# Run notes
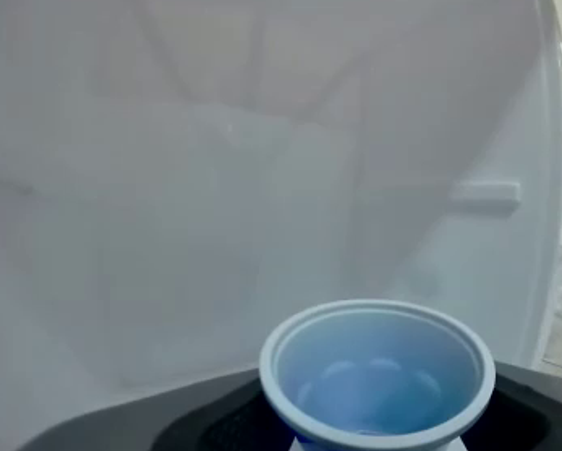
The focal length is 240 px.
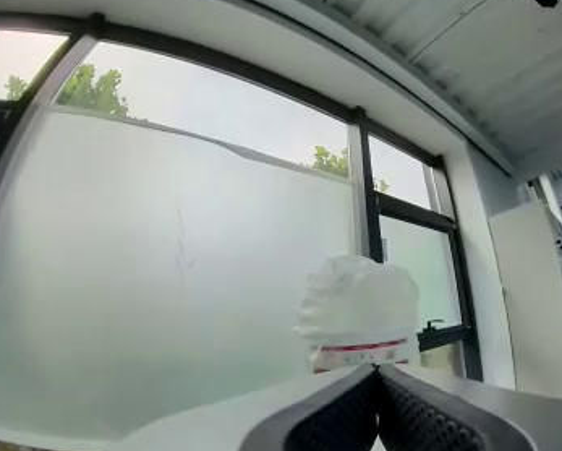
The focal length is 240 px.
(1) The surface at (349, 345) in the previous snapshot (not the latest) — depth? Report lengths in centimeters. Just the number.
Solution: 9.2
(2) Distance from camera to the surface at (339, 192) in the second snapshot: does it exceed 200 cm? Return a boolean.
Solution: False
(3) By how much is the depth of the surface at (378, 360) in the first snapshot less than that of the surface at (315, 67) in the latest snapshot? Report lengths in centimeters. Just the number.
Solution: 124.7
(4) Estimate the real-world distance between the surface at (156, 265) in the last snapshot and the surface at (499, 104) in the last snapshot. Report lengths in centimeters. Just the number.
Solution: 264.7
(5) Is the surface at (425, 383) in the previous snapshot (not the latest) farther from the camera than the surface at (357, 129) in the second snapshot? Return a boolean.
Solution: False
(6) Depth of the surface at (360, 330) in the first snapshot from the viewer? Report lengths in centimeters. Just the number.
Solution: 9.1
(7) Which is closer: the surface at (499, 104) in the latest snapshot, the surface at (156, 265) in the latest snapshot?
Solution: surface at (156, 265) in the latest snapshot
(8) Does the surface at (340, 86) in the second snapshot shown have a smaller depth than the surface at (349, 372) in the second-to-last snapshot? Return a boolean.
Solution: False
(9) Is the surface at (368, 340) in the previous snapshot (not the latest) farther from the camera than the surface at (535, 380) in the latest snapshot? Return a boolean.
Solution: False
